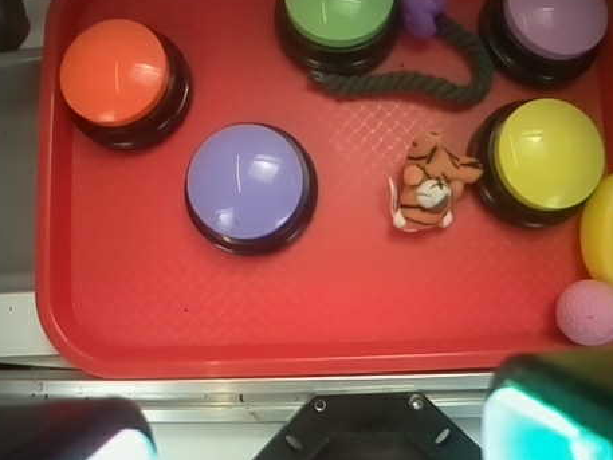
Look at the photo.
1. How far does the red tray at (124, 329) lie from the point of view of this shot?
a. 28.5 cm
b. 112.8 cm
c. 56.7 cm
a.
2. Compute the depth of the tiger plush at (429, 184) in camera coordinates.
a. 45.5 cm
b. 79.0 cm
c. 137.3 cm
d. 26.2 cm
d.
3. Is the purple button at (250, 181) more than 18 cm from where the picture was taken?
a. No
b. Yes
b.
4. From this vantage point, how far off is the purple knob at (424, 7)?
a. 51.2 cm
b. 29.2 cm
b.
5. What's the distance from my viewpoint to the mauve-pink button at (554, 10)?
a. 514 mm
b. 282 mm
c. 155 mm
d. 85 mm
b.
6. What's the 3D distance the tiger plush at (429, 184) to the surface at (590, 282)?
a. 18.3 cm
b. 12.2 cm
b.
